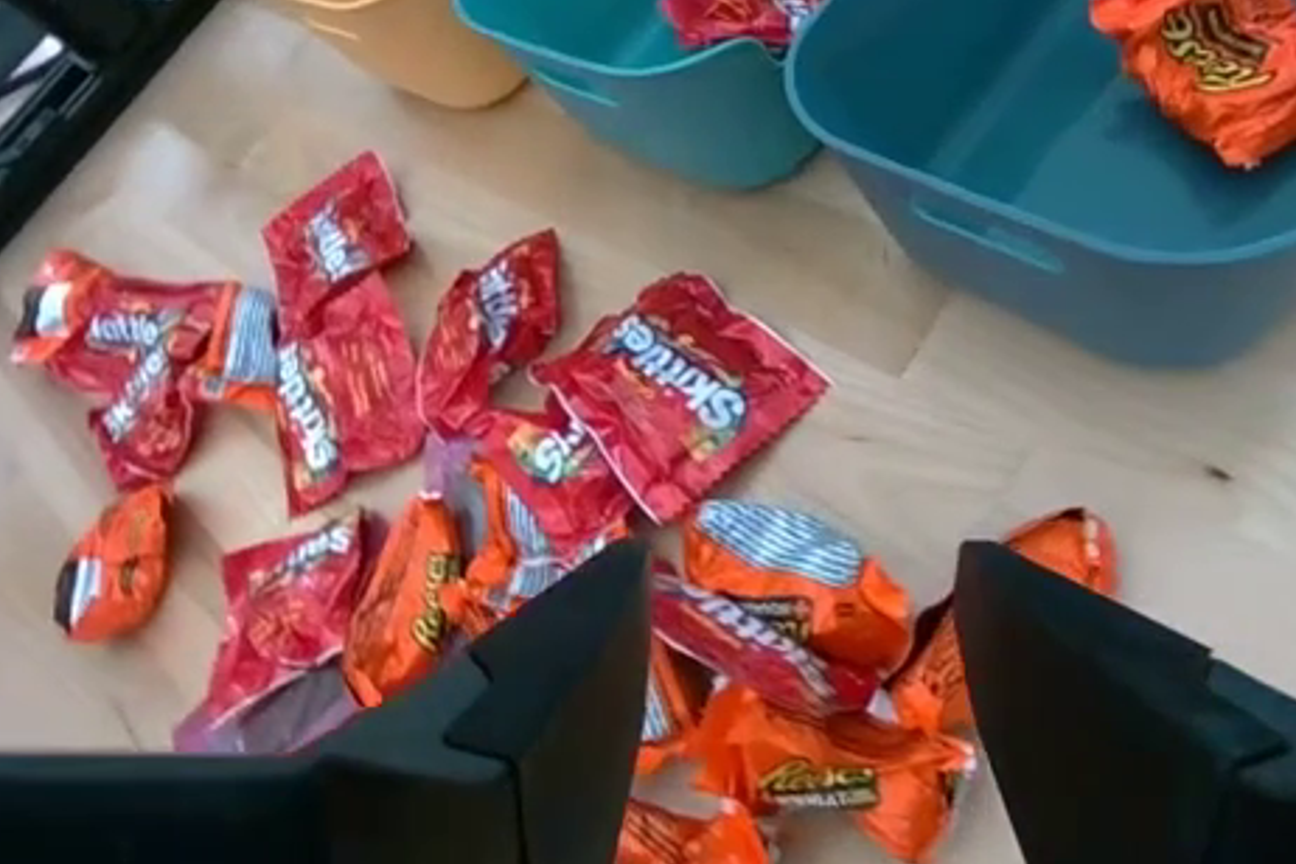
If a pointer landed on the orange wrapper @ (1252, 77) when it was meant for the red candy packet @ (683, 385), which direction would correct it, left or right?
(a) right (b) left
b
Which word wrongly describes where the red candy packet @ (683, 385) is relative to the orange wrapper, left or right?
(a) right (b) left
a
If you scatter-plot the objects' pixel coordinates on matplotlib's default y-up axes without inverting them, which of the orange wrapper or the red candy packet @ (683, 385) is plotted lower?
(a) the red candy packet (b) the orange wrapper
b
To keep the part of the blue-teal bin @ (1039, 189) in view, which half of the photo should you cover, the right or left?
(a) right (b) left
b
